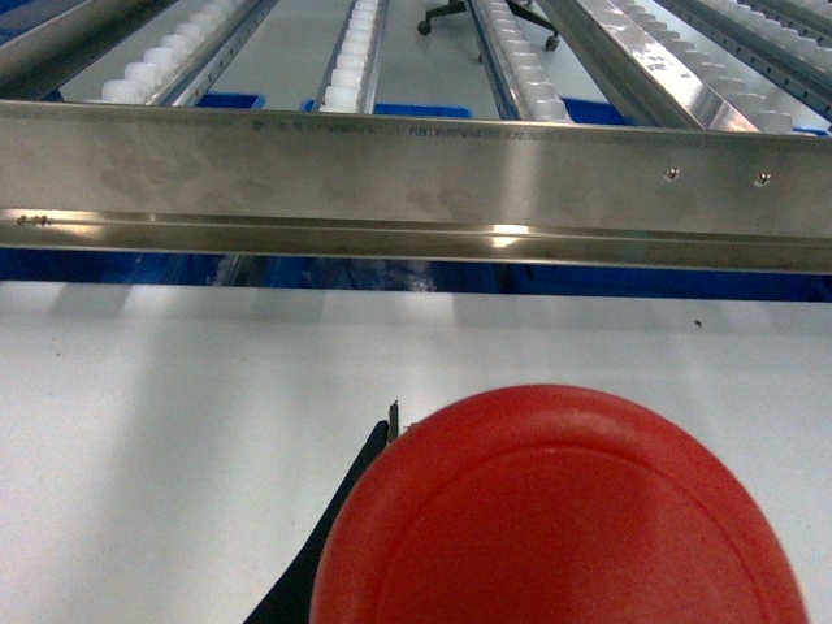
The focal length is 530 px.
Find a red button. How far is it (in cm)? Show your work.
Location: (559, 521)
Edges: (343, 504), (757, 504)
Span in pixels = 757 - 343 = 414 px
True span: about 5.4 cm
Depth = focal length * true span / span in pixels = 530 * 5.4 / 414 = 6.9 cm
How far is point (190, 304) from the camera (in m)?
0.41
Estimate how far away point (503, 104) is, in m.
0.43
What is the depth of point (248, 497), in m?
0.33
